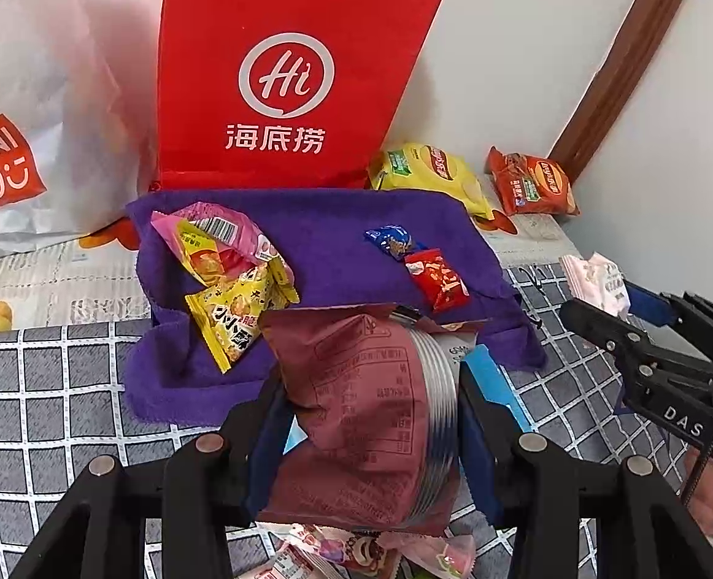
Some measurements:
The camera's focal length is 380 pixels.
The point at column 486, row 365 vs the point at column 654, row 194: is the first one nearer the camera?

yes

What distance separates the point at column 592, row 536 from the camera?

It's roughly 24.4 cm from the lens.

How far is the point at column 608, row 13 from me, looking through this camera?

The camera is 39.7 cm from the point at column 608, row 13.

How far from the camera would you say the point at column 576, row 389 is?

35.0 cm.

